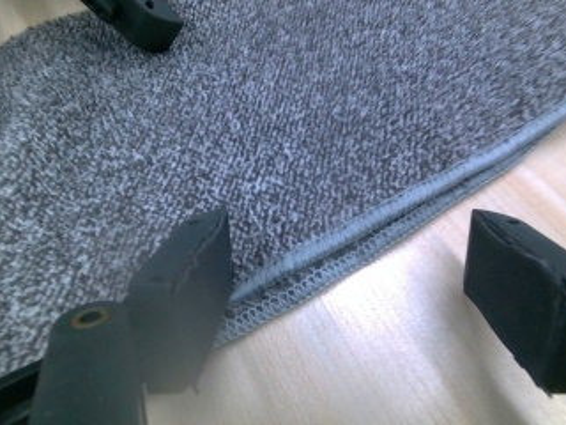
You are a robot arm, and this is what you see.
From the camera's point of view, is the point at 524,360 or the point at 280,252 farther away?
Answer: The point at 280,252.
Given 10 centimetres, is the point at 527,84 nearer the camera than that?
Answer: No.
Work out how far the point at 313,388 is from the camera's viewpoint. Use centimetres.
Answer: Approx. 9.4 centimetres.
